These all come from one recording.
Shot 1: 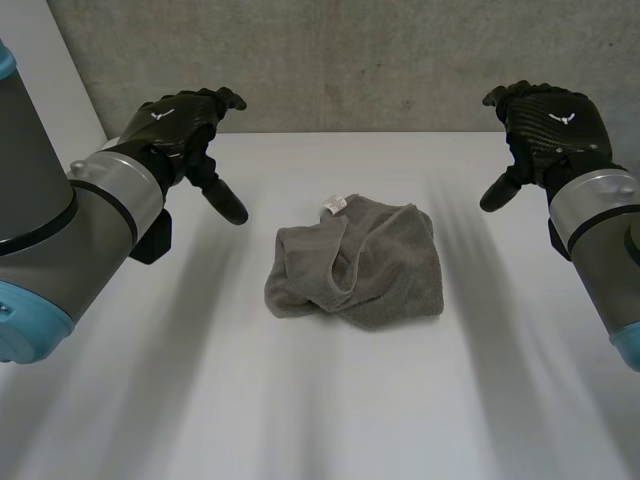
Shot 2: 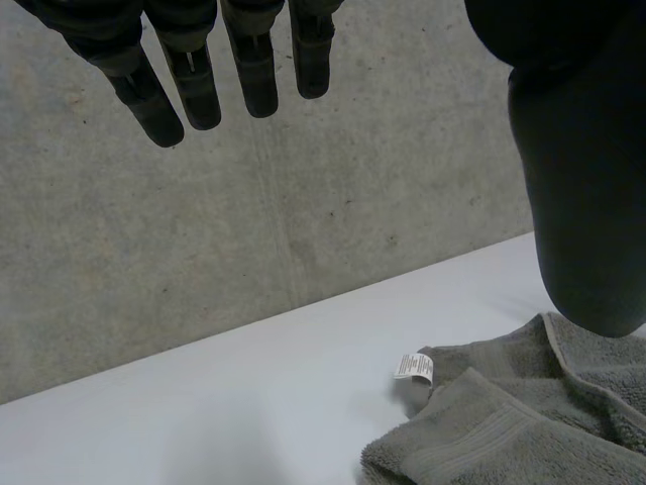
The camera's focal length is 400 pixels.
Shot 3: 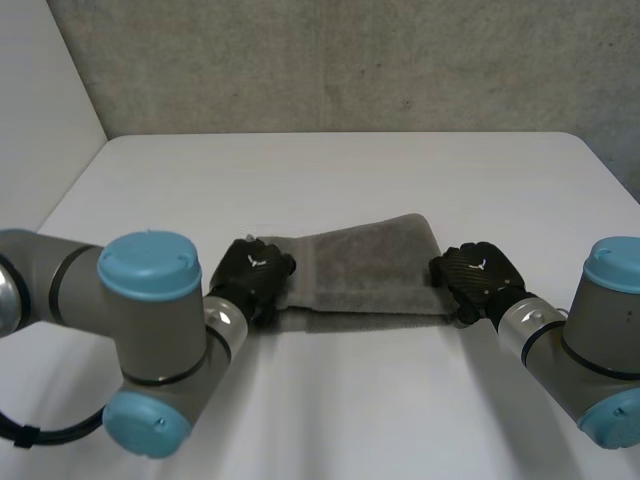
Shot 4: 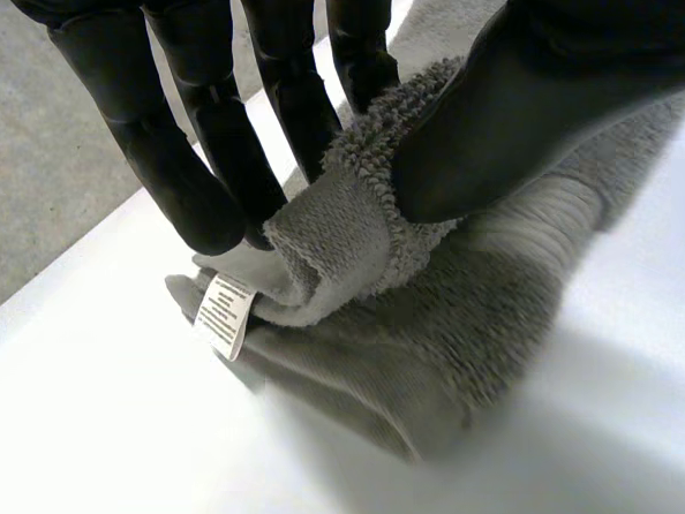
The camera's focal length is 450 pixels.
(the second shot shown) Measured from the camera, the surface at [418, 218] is 0.791 m away.
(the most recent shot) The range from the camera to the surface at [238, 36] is 0.660 m.
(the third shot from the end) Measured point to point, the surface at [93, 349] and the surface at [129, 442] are 0.237 m apart.
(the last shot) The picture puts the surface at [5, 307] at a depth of 0.537 m.
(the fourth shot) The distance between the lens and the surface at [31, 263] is 0.576 m.
